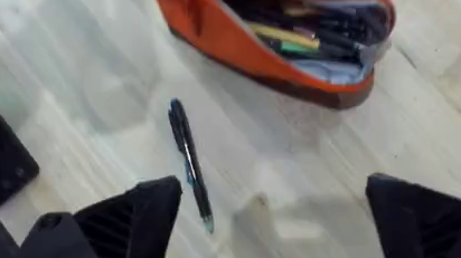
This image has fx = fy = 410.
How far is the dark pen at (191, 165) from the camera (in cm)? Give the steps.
True span ≈ 14.4 cm
Edge pixels: (173, 100), (209, 231)
Apparent span = √((209 − 173)² + (231 − 100)²) = 136 px
Depth = focal length × true span / apparent span = 410 × 14.4 / 136 = 43.4 cm
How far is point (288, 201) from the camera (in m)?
0.422
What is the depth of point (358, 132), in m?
0.420
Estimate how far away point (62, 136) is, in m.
0.451
